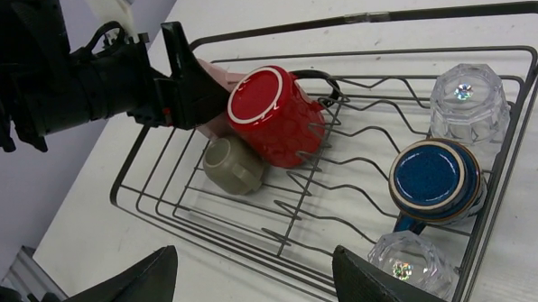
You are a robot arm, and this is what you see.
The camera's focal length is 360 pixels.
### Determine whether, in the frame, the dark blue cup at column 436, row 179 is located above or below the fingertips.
Above.

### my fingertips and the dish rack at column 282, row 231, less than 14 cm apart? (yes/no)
No.

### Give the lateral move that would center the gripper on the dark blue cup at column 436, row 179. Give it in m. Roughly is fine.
Right by 0.13 m.

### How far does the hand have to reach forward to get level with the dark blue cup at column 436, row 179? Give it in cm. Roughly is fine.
9 cm.

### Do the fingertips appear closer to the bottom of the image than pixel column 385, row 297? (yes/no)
No.

